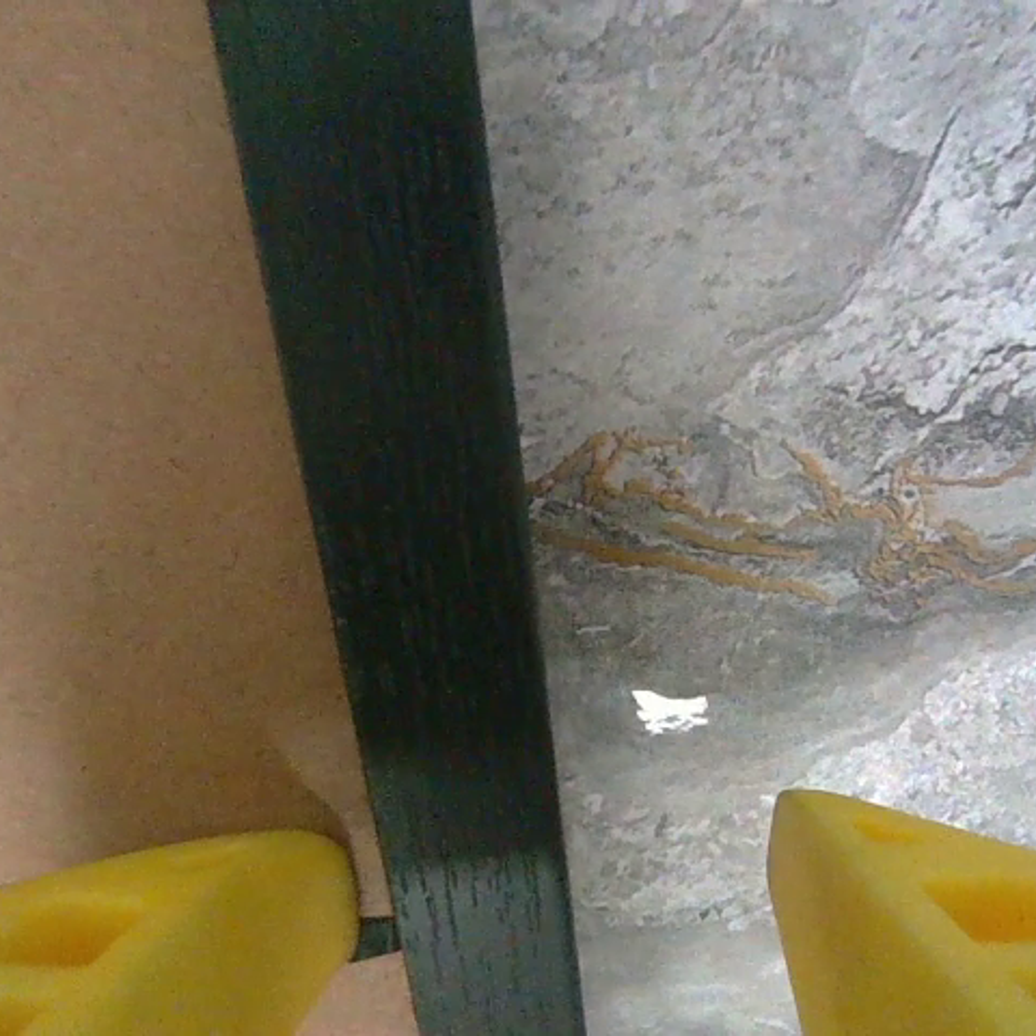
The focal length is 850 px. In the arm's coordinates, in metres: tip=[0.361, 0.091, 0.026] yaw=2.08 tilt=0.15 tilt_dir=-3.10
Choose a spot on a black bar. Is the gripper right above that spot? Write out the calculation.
Black bar: at (355, 98)
Where the gripper would land: (532, 838)
Gap right in the image ~ -0.013 m
Gap up in the image ~ 0.074 m
Image right, in the arm's axes = (cos(yaw), sin(yaw)) = (cos(2.08), sin(2.08)) = (-0.487, 0.873)
Image up, in the arm's axes = (-sin(yaw), cos(yaw)) = (-0.873, -0.487)
Move = gap right * image right + gap up * image up = -0.013 * (-0.487, 0.873) + 0.074 * (-0.873, -0.487) = (-0.058, -0.047) m
New position = tip + move = (0.361, 0.091) + (-0.058, -0.047) = (0.303, 0.044) m
Distance to move = sqrt((-0.058)**2 + (-0.047)**2) = 0.075 m
Lined up (within 0.02 m)? 0.075 >= 0.02, so no
